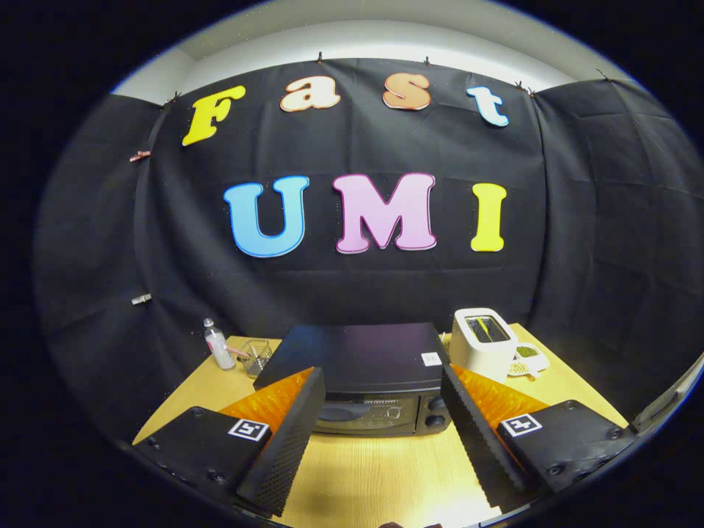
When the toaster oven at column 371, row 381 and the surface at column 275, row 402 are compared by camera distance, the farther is the toaster oven at column 371, row 381.
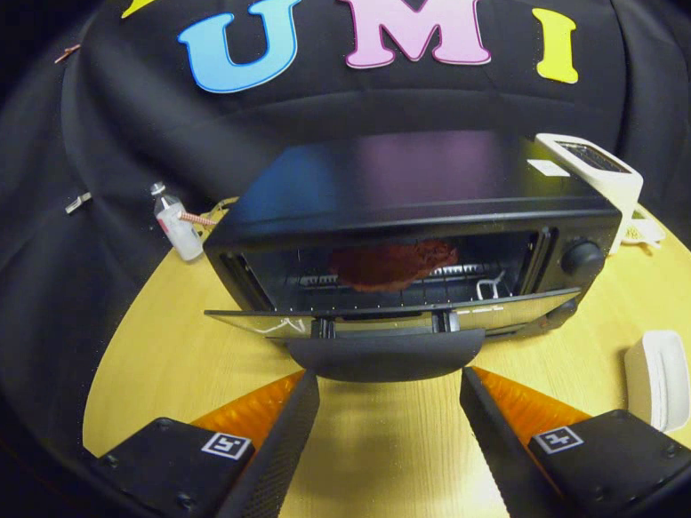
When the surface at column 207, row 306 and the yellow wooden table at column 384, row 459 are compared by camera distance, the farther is the surface at column 207, row 306.
